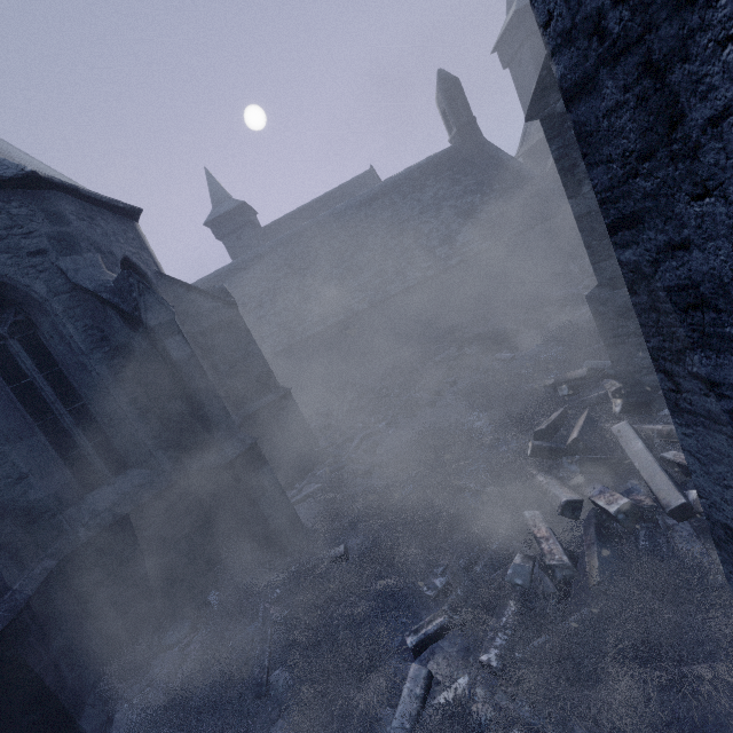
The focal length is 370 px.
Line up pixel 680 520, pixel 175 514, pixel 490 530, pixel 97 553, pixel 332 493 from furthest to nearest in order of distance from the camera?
pixel 332 493 → pixel 175 514 → pixel 97 553 → pixel 490 530 → pixel 680 520

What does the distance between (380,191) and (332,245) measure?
4.91 m

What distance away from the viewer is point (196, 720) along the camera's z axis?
4.09 meters

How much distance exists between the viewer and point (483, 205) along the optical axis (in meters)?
19.3

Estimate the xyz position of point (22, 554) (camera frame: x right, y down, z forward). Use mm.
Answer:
(-4567, 2500, 4863)

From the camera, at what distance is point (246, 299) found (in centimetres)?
2180

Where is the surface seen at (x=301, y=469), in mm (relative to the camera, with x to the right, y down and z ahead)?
(-1691, 2679, 9578)

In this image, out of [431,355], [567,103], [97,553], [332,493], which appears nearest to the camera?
[567,103]

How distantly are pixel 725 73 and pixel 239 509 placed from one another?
6.82 metres

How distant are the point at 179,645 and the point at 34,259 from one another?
6.16m

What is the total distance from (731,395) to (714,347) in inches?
8.9

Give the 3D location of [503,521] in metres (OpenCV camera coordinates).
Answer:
(1.75, 1.99, 4.69)

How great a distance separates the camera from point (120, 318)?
5.63 metres

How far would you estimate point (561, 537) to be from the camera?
4.30 m

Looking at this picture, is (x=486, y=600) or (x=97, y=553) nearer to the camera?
(x=486, y=600)

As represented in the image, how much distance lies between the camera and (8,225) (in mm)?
5402

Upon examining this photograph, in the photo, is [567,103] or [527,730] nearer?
[567,103]

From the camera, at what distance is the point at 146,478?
6129 mm

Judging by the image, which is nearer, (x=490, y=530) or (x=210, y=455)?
(x=490, y=530)

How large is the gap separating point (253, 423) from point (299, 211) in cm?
3096

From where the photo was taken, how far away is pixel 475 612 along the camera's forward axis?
3.74 meters

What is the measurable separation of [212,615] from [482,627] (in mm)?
4270

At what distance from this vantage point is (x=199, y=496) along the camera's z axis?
636 centimetres
